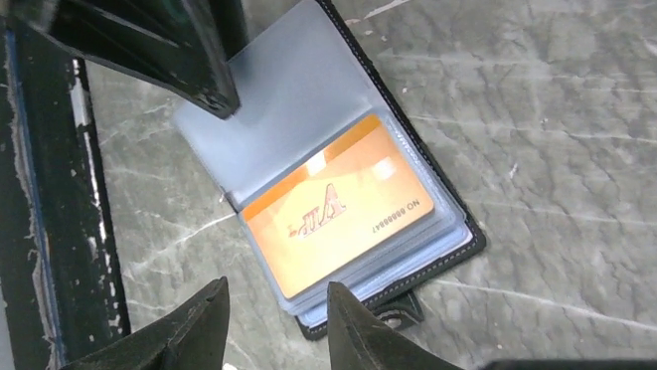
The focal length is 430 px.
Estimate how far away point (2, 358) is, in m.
0.341
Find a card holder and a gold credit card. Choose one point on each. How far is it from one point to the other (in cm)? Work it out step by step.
Card holder: at (317, 144), depth ~ 21.9 cm
Gold credit card: at (353, 196), depth ~ 20.5 cm
Difference in the image plane ~ 3.2 cm
Depth difference = 21.9 - 20.5 = 1.4 cm
Total distance = sqrt(difference in the image plane**2 + depth difference**2) = sqrt(3.2**2 + 1.4**2) = 3.5 cm
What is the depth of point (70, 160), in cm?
30.8
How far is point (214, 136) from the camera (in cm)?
23.3
